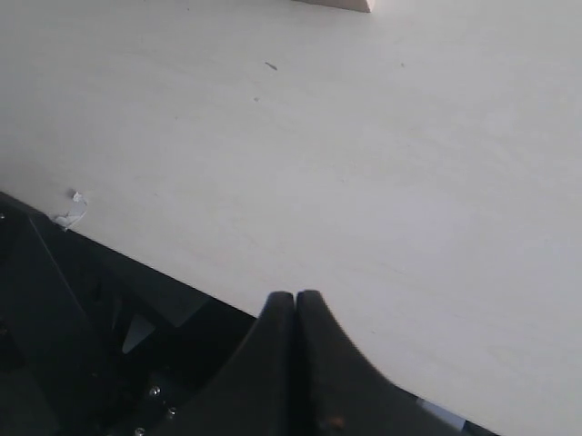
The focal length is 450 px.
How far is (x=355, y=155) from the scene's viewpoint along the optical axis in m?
0.38

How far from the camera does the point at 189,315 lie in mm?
583

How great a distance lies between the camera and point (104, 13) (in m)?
0.49

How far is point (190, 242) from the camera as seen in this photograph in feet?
1.41

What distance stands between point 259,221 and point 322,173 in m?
0.07

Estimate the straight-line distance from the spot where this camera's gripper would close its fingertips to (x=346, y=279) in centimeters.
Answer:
25.9

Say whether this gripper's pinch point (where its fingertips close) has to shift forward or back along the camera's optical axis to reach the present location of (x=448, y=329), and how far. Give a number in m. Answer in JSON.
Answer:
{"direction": "forward", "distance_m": 0.223}

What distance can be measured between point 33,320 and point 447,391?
43.1 cm

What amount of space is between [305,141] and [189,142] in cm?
11.9

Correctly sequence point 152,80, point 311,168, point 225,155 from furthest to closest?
point 152,80 → point 225,155 → point 311,168

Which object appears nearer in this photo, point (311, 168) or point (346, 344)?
point (346, 344)

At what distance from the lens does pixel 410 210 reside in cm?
35.8

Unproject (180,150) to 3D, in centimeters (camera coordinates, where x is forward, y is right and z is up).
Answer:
(44.0, -10.7, 5.0)

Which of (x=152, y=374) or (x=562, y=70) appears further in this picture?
(x=152, y=374)

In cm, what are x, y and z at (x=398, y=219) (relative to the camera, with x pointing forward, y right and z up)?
(36.1, 8.7, -1.5)

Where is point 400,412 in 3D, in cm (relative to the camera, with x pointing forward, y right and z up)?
(6.6, 1.6, -3.1)

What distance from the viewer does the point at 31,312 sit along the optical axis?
1.629 ft

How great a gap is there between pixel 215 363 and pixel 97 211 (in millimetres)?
240

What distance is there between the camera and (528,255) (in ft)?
1.07

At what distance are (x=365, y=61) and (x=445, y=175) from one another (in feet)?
0.39

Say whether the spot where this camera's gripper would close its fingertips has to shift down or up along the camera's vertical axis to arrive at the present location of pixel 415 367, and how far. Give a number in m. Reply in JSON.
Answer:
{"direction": "down", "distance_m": 0.096}

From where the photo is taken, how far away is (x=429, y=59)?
360 millimetres

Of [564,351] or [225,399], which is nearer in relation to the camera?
[225,399]

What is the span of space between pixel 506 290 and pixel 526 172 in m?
0.09

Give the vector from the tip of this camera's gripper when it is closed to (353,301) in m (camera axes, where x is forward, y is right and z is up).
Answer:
(0.250, 0.051, -0.049)

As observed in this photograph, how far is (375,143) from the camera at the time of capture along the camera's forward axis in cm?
37.2

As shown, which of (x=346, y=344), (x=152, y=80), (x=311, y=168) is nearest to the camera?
(x=346, y=344)
